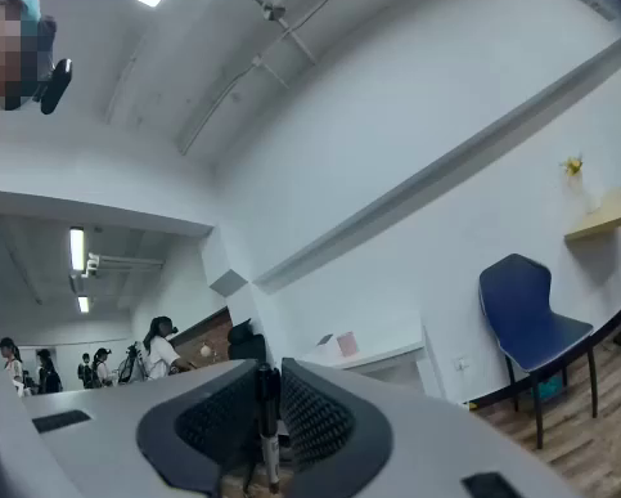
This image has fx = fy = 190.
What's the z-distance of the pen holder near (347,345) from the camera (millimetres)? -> 854 millimetres.
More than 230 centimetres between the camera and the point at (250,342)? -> No.
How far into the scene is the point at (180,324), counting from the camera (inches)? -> Its depth is about 95.3 inches.
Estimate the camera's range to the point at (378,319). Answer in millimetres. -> About 1259 millimetres from the camera.
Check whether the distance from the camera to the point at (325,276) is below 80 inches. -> Yes.
